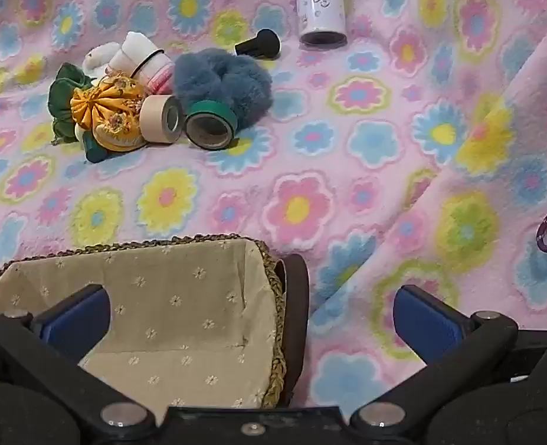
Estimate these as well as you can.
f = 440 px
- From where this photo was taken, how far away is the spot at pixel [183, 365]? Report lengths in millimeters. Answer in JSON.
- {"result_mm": 342}
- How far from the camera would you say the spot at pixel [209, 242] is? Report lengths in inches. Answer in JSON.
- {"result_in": 13.2}
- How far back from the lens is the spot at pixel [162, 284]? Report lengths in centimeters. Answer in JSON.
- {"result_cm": 34.4}
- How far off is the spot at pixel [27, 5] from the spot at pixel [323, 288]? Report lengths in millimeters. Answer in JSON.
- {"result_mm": 594}
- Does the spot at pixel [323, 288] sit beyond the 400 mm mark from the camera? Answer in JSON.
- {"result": false}
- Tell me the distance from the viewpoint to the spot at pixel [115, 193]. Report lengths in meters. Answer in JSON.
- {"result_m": 0.373}
